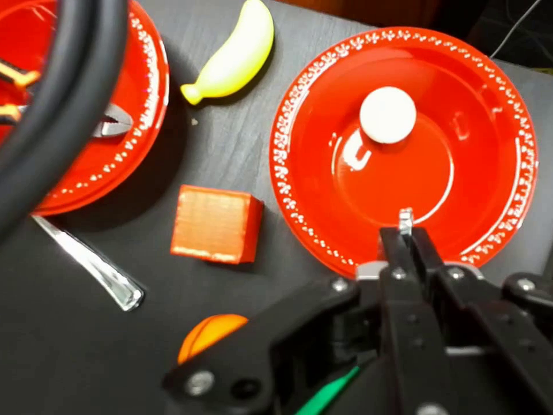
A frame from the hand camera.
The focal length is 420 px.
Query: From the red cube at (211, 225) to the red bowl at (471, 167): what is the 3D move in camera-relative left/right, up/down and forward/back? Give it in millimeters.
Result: 185 right / 42 up / 32 forward
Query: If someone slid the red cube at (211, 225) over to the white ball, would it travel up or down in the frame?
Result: up
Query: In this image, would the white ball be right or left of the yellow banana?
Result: right
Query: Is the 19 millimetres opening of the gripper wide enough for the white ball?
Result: No.
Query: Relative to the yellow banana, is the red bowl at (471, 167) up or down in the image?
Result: down
